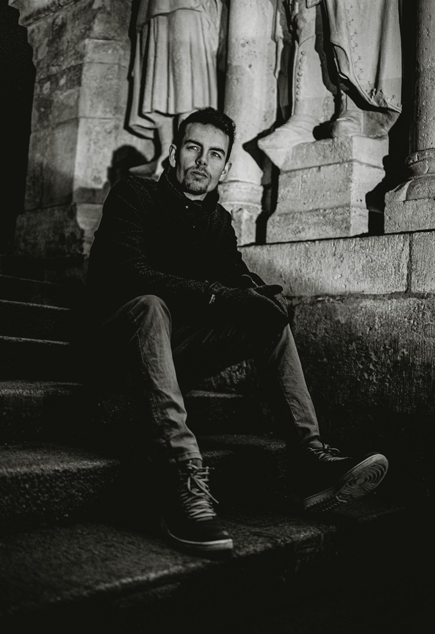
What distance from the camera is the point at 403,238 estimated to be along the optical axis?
292 cm

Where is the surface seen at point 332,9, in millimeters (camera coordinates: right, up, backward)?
(665, 1780, -3506)

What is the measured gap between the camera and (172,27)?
4184 millimetres

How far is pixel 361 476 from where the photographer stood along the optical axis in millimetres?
2107

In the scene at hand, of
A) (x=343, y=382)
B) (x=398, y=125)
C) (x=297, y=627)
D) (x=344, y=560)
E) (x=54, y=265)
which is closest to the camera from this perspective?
(x=297, y=627)

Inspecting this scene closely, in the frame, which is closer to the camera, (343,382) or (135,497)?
(135,497)

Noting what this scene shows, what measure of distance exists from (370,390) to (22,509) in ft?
5.63

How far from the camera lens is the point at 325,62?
371 cm

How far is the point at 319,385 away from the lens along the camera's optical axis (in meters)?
3.06

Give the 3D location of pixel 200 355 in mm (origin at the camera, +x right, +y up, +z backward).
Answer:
(-67, -155, -2432)

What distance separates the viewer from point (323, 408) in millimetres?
3041

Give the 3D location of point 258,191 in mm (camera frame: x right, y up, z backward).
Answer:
(267, 811, -3920)

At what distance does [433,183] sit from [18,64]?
3719 millimetres

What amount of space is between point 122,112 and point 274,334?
116 inches

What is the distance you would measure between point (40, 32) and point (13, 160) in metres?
1.06

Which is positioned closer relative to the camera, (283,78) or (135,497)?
(135,497)

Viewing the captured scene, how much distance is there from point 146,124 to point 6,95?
4.79 feet

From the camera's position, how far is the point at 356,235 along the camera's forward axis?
3.19m

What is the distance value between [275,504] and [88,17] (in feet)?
12.8

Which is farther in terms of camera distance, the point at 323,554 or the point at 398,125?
the point at 398,125

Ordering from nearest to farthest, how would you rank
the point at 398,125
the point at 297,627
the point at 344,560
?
the point at 297,627
the point at 344,560
the point at 398,125

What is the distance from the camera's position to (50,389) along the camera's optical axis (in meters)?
2.47

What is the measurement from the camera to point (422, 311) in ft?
9.21
